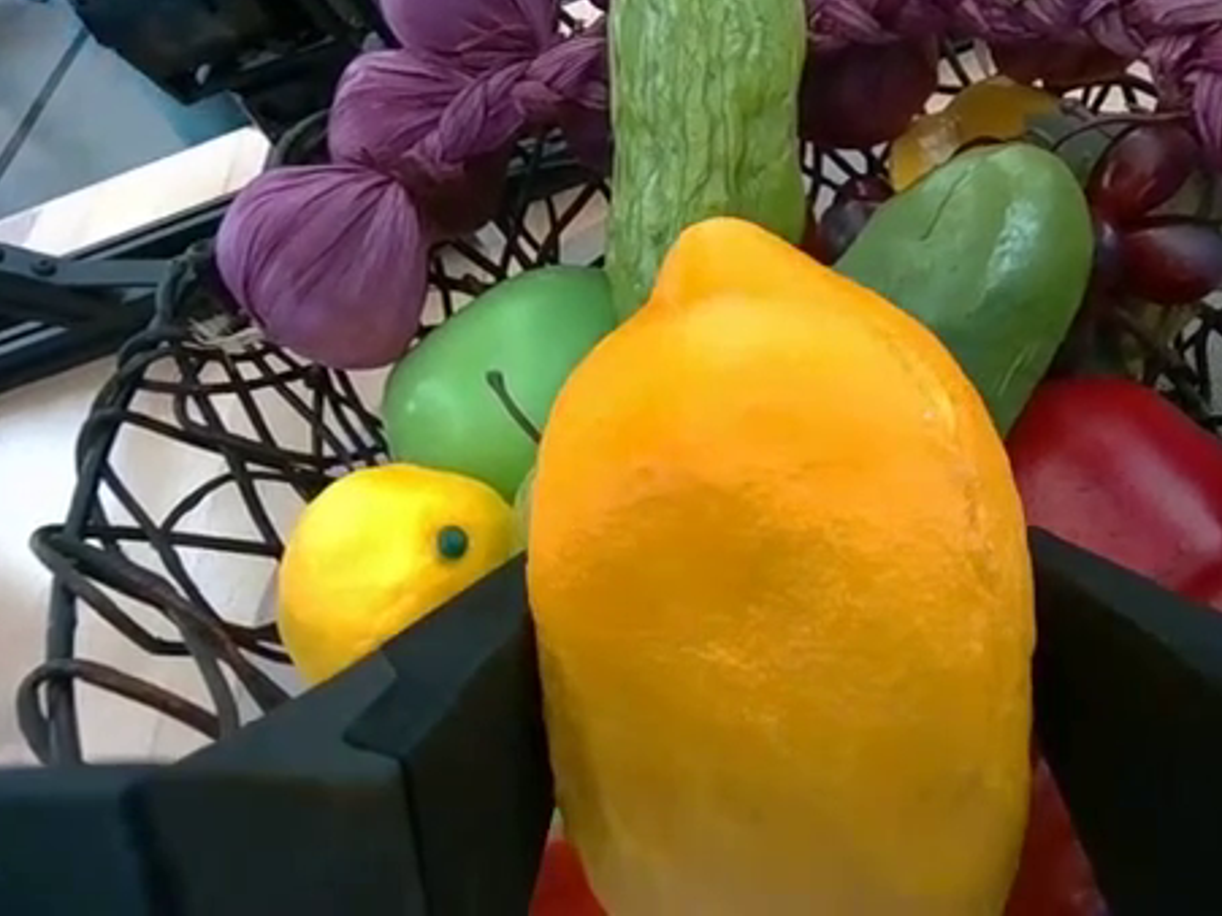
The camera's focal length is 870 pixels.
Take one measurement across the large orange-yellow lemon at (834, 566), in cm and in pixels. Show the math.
Real size ≈ 4.9 cm
Edges: (527, 566), (1030, 566)
Size in pixels = 1030 - 527 = 503 px
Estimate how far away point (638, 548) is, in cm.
7.8
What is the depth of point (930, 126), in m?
0.23
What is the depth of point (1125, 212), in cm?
17.2
